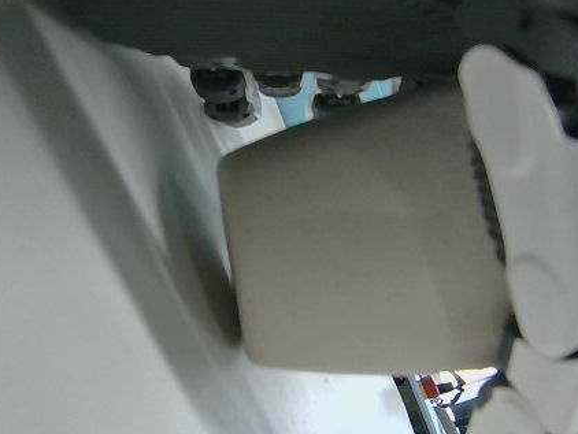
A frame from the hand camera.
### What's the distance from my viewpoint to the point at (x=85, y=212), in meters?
0.107 meters

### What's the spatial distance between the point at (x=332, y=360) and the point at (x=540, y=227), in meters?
0.055 meters

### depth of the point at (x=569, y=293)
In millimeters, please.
85 millimeters

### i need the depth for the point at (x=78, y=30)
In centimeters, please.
13.7 centimeters

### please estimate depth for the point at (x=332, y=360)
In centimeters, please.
12.5 centimeters

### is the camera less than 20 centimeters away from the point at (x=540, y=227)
yes

